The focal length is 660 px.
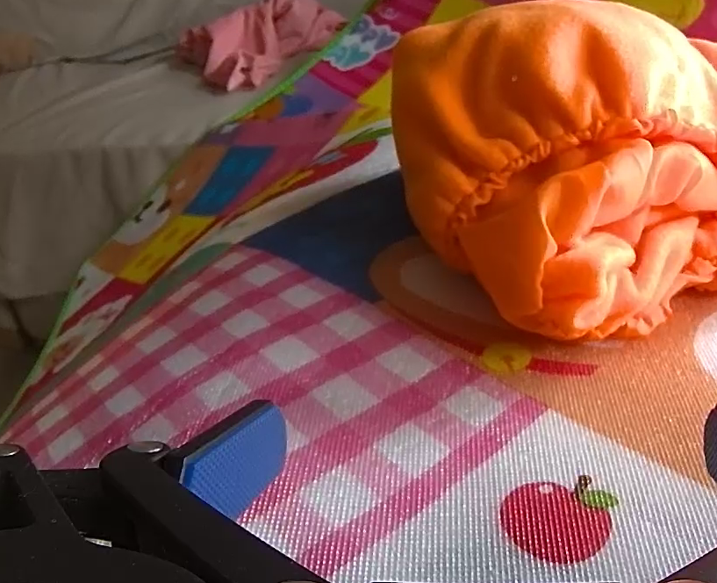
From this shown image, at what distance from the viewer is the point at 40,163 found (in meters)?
0.903

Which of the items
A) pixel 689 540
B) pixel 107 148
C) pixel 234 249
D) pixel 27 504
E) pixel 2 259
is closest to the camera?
pixel 27 504

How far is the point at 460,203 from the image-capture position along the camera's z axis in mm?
246

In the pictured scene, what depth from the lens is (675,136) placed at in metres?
0.231

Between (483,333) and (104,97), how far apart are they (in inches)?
37.67

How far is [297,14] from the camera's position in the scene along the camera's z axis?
1.010 metres

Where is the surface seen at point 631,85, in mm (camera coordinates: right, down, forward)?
(107, -82, 235)

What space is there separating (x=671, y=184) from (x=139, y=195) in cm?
78.3

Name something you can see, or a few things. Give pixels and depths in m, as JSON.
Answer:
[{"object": "colourful play mat", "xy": [351, 371], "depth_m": 0.224}, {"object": "orange garment", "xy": [579, 169], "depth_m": 0.209}, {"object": "grey sofa", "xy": [53, 90], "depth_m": 1.127}, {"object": "pink cloth", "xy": [263, 38], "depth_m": 0.995}]

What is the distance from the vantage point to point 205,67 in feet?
3.160

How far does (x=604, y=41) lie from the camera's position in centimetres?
24.9

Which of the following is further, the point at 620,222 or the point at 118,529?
the point at 620,222

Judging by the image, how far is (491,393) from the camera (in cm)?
21.2

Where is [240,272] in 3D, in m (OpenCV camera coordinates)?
(-0.054, -0.008, 0.297)

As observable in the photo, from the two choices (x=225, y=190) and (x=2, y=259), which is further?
(x=2, y=259)

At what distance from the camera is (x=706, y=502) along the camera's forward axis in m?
0.159

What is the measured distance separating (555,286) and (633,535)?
0.083 meters

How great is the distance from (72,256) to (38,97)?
370 millimetres
